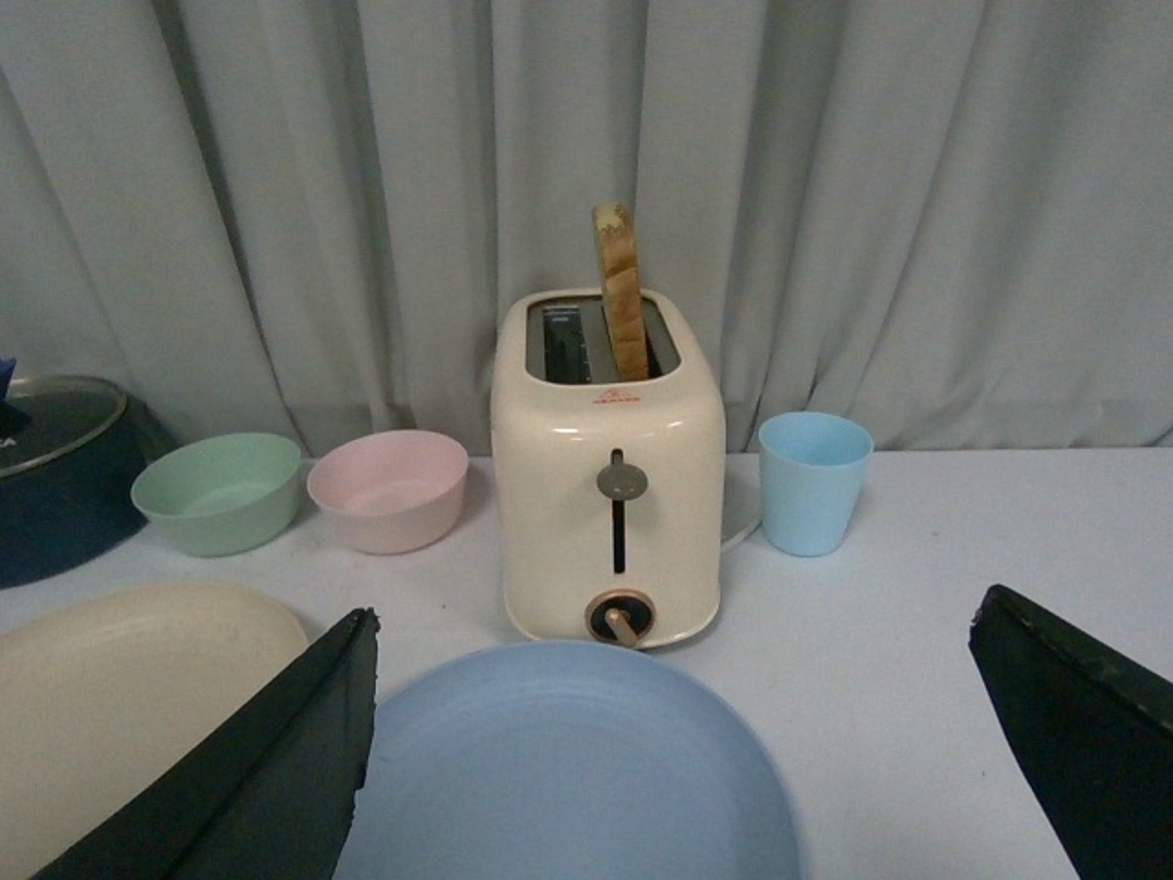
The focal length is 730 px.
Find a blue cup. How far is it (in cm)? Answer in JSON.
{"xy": [803, 508], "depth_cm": 49.0}
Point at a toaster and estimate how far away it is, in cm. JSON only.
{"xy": [609, 466], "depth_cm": 35.7}
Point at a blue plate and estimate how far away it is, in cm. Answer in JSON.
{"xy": [536, 759], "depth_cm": 36.9}
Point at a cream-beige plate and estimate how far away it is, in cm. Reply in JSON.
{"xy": [116, 679], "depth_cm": 42.3}
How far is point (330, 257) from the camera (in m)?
0.510
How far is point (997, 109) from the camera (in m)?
0.473
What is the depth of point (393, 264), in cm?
51.8
